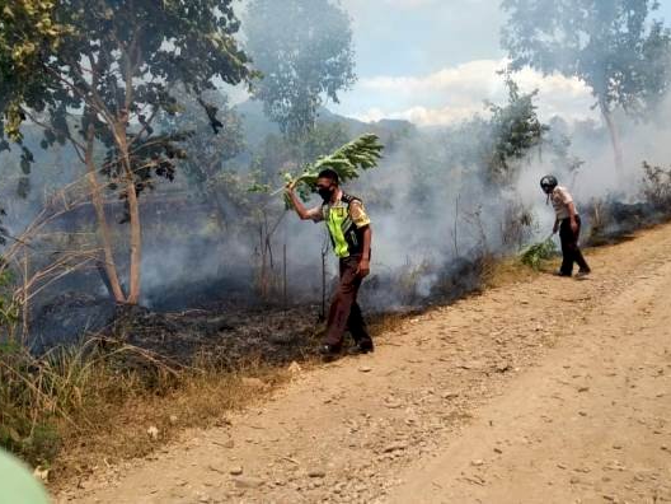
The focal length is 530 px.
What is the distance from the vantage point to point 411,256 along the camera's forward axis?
10.7m

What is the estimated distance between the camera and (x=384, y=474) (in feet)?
10.4

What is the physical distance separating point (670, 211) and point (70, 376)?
13668mm

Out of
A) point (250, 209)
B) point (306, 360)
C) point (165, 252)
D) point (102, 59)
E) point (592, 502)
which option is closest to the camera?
point (592, 502)

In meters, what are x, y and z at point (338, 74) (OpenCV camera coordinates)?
(0.16, -8.56, 25.55)

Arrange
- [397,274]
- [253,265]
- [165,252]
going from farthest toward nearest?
1. [165,252]
2. [253,265]
3. [397,274]

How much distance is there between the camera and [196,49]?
7988 mm

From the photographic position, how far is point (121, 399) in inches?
168

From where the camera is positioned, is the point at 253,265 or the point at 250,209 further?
the point at 250,209

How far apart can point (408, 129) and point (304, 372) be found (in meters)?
14.4

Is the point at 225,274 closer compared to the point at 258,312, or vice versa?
the point at 258,312

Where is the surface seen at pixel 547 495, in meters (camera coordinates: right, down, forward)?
(1.13, 1.30, 2.80)

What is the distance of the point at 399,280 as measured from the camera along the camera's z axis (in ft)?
27.5

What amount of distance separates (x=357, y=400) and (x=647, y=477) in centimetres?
203

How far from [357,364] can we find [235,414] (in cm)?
134

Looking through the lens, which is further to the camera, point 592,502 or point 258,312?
point 258,312

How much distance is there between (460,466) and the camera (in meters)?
3.15

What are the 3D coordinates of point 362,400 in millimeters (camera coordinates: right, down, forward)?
(217, 1172, 4183)

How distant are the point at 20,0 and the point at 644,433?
282 inches

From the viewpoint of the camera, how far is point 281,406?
422 centimetres

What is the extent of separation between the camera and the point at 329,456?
341cm

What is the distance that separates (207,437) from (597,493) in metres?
2.50

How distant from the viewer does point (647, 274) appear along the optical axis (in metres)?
7.39
